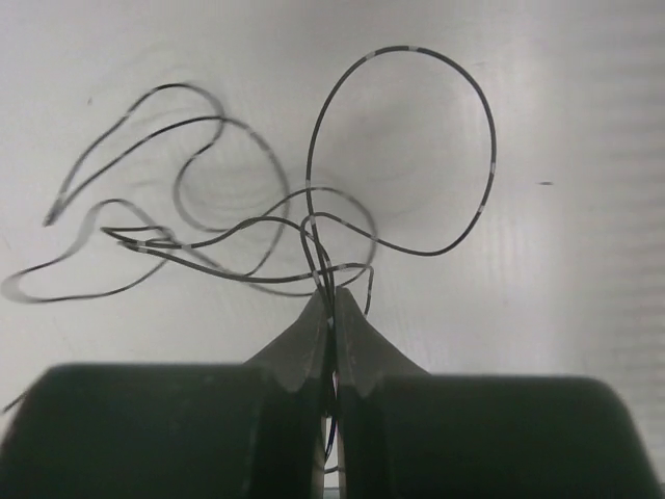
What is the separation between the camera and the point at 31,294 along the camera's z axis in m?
0.241

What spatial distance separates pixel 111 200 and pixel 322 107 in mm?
120

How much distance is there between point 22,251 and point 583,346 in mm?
307

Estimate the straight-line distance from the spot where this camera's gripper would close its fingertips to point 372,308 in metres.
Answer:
0.064

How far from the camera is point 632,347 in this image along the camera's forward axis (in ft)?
0.641

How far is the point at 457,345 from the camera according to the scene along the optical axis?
0.209 m

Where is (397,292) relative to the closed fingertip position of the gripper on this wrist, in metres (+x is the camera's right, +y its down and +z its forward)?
(0.033, 0.001, 0.054)

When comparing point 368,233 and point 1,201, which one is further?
point 1,201

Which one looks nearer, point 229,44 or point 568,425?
point 568,425

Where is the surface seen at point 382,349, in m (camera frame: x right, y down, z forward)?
(0.011, 0.021, 0.090)

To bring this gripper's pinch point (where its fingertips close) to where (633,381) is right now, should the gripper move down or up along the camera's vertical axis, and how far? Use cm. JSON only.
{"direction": "down", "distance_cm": 4.6}

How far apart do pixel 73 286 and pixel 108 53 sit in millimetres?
131

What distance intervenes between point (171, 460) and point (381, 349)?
65mm

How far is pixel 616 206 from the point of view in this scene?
0.569 ft

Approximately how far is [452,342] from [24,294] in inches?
9.87

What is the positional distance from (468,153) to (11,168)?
0.756 feet

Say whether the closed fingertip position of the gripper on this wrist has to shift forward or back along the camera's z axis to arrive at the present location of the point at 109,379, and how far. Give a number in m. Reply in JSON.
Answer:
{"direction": "back", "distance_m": 0.116}

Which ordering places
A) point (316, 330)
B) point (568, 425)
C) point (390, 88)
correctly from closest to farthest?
1. point (568, 425)
2. point (316, 330)
3. point (390, 88)

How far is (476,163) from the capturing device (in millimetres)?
175

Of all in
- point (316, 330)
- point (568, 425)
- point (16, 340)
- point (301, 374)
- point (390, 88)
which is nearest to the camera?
point (568, 425)

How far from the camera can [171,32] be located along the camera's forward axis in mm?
176

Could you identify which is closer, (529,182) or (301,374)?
(301,374)

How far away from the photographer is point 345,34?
165 mm

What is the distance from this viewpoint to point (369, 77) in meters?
0.170

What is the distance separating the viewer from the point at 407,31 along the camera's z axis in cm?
16.2

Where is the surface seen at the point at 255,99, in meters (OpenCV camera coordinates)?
(-0.035, -0.069, 0.180)

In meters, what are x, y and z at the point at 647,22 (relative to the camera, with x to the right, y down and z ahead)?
(0.117, -0.086, 0.150)
